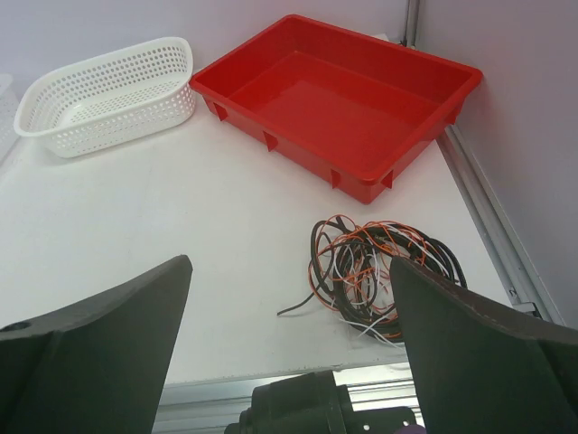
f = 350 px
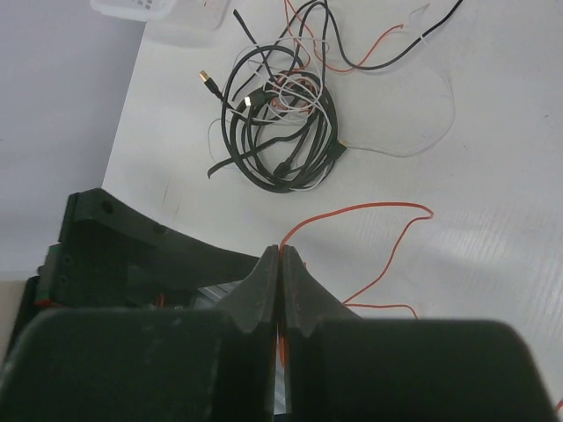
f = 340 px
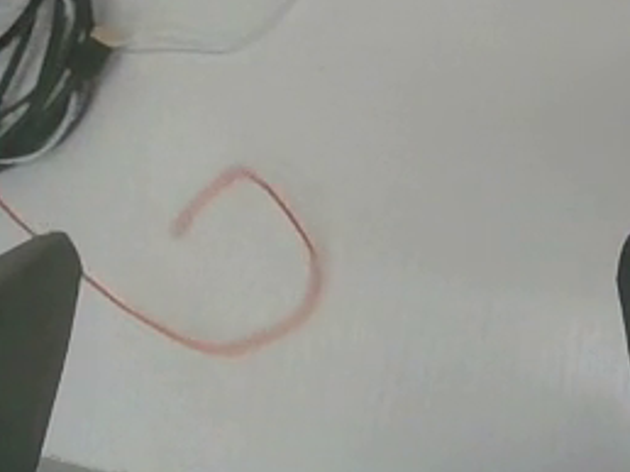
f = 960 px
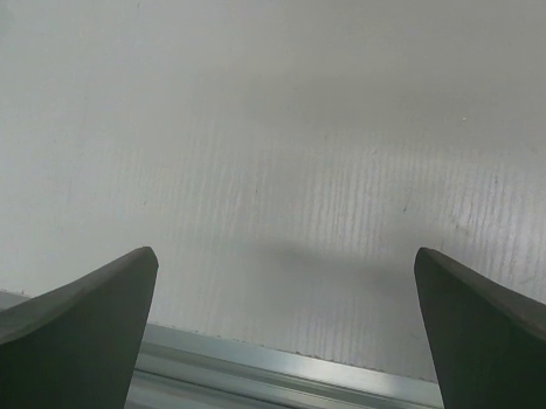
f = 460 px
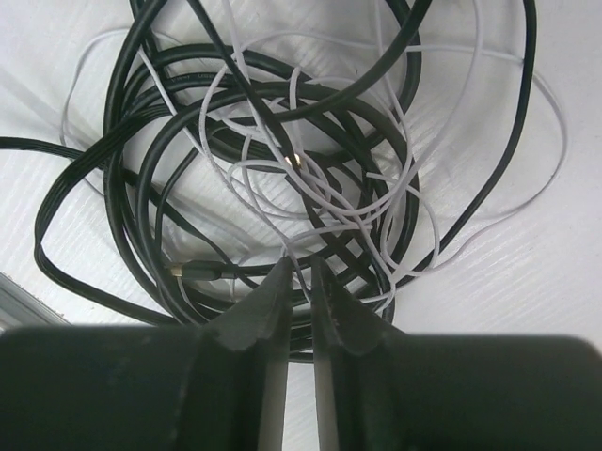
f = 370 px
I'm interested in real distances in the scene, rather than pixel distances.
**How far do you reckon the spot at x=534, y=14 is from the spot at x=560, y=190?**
7.4 cm

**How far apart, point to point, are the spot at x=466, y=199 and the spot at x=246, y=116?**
10.4 cm

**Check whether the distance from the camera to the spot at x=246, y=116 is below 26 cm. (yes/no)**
yes

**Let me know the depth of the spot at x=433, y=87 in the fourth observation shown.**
23.5 cm

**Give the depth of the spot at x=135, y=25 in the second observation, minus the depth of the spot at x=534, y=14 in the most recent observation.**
57.7 cm

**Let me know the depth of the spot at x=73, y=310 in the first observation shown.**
8.6 cm

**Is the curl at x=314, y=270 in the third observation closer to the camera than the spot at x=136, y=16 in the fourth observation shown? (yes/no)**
no

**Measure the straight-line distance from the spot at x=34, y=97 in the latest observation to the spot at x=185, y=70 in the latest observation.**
7.6 cm

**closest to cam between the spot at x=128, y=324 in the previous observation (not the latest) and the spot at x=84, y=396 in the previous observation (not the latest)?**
the spot at x=84, y=396 in the previous observation (not the latest)

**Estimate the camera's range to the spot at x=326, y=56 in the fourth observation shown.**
25.1 cm

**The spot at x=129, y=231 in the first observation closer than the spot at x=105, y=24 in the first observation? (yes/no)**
yes

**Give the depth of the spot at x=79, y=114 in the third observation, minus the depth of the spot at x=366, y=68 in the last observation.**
33.6 cm

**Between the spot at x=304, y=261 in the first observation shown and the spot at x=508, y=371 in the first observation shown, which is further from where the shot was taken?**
the spot at x=304, y=261 in the first observation shown

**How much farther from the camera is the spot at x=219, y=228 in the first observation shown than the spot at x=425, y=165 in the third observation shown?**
15.3 cm

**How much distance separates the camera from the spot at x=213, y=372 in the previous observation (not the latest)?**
26.4 cm

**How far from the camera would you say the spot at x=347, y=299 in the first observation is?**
39.8 cm

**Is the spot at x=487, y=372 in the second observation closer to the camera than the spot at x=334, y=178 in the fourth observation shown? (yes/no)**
yes

